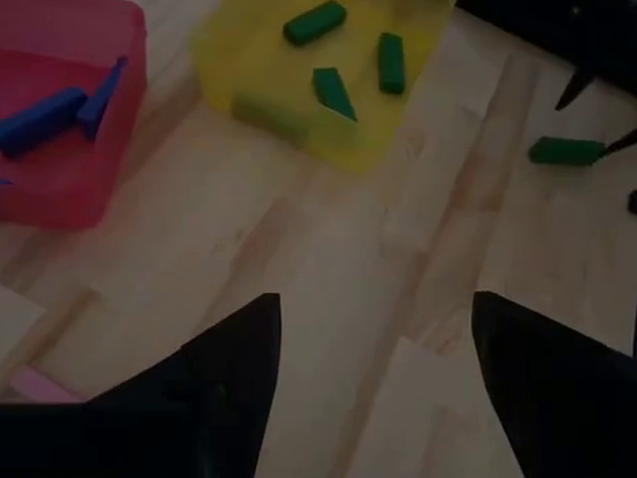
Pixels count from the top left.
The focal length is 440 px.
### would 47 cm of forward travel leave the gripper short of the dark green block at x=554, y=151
nope

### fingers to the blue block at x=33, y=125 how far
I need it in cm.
35.1

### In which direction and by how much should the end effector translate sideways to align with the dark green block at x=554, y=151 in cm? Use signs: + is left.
-21.2

